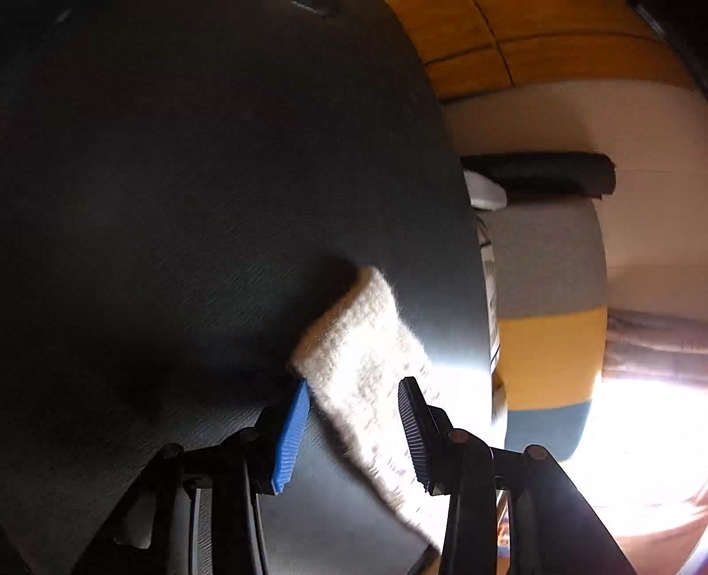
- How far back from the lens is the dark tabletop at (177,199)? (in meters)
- 0.070m
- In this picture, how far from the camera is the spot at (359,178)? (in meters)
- 0.145m
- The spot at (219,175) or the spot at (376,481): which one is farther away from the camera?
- the spot at (376,481)
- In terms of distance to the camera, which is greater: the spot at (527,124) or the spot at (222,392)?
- the spot at (527,124)
